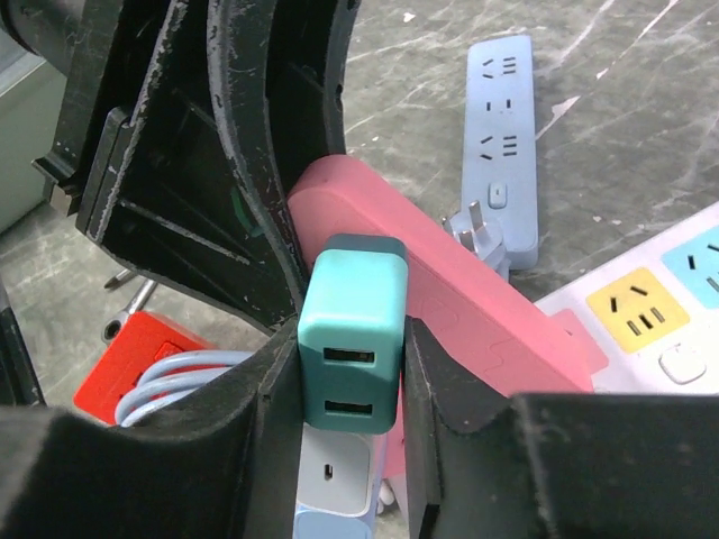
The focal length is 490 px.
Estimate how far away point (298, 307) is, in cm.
16.0
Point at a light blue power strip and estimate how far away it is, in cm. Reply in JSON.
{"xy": [499, 173], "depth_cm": 29.6}
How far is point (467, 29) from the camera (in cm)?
39.8
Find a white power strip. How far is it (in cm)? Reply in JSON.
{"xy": [710, 308], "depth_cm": 22.2}
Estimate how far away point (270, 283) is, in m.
0.16
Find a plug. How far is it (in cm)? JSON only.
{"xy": [349, 330], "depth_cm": 11.7}
